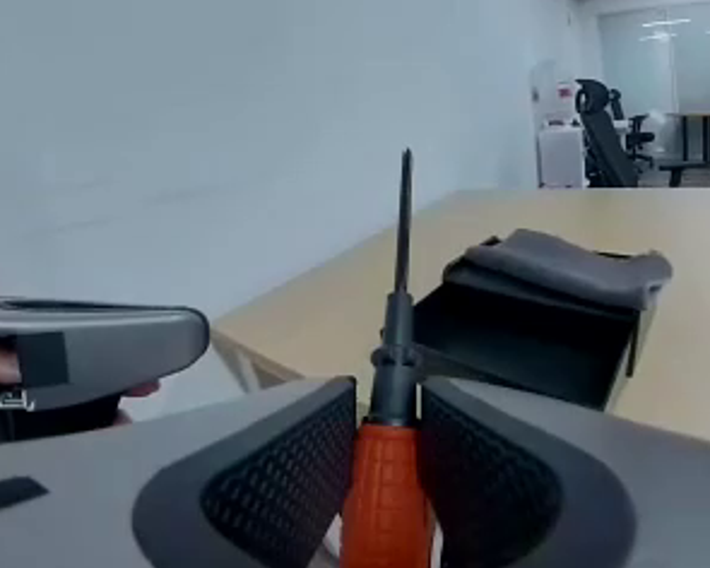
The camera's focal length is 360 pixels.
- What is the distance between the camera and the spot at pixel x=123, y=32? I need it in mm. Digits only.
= 454
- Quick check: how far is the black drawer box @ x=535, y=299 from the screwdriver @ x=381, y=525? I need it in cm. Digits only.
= 35.8
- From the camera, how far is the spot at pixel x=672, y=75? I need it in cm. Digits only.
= 288.2
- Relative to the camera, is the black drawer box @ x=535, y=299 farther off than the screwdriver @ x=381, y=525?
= yes
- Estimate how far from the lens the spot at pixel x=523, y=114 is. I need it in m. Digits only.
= 1.862
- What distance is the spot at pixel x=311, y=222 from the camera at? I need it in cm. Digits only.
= 83.2
